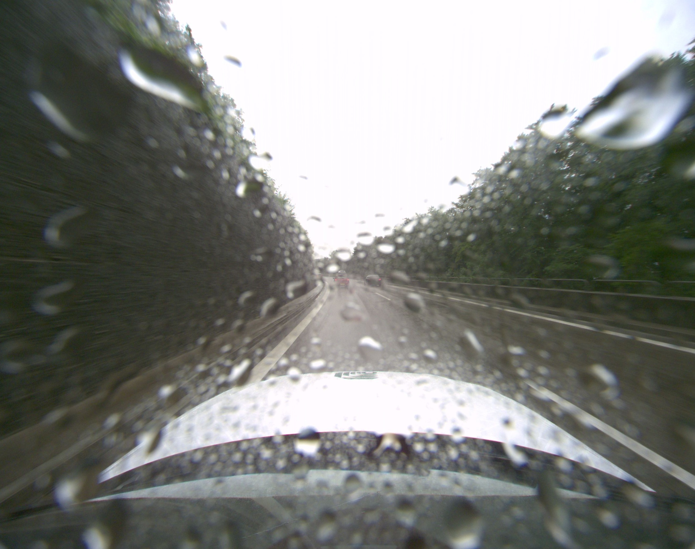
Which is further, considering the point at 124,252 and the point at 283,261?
the point at 283,261

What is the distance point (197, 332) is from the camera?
512 cm

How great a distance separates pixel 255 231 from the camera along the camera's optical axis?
10.6m

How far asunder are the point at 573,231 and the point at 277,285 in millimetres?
24077

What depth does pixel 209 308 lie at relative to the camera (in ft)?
18.9

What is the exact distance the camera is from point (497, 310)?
1075 centimetres

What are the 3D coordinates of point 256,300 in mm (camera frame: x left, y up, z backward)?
(3198, -907, -8659)

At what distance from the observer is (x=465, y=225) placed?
36.2m

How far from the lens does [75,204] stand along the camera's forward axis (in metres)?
3.43

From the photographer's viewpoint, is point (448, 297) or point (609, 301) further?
point (448, 297)

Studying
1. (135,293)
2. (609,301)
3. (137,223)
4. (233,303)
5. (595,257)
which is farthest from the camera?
(595,257)

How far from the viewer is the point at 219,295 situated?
21.1 feet

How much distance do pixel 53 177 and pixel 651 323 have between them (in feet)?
39.7

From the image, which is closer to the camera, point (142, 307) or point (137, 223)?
point (142, 307)

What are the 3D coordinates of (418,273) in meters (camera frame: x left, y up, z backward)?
(-13.68, -0.04, -53.89)

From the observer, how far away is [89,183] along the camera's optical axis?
3.79 m

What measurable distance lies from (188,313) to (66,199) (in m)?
2.47

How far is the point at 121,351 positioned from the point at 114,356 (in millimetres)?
124

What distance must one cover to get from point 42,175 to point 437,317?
929 cm

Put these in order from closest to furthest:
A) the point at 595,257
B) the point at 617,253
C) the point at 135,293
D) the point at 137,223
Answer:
the point at 135,293 → the point at 137,223 → the point at 617,253 → the point at 595,257

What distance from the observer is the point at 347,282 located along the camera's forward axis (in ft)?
94.8

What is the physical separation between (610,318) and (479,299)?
6908 mm

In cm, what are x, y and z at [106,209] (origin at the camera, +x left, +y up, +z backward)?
(367, 94, -387)
